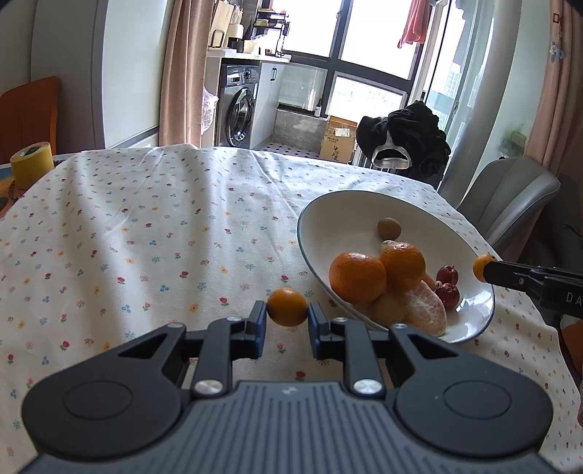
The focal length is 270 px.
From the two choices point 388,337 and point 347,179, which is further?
point 347,179

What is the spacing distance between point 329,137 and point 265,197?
87.78 inches

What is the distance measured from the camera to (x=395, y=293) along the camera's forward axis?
0.20m

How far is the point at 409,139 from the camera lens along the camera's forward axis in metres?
1.04

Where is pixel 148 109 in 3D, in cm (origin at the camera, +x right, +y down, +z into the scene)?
(-56.1, -53.7, 88.4)

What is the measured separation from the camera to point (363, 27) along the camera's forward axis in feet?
6.26

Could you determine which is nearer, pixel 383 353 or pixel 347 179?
pixel 383 353

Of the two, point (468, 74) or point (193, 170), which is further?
point (468, 74)

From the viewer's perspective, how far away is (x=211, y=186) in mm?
317

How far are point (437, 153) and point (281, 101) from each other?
6.711 feet

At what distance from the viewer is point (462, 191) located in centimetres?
109.8

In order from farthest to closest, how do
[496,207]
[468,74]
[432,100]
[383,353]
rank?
[432,100] > [468,74] > [496,207] > [383,353]

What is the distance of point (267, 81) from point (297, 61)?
1.968 feet

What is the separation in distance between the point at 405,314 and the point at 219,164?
12.53 inches

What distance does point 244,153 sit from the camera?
43.5 cm

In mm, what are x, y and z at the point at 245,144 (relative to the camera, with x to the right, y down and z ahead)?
(-337, -779, 2018)

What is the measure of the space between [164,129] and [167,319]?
108.6 centimetres

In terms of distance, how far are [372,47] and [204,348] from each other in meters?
2.87

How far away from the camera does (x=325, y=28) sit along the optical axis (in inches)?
80.59

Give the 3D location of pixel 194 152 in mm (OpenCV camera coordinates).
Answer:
(-147, -141, 391)

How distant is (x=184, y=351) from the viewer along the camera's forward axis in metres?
0.09

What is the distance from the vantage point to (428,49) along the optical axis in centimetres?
164.7

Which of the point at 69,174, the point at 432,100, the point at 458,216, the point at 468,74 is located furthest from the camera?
the point at 432,100
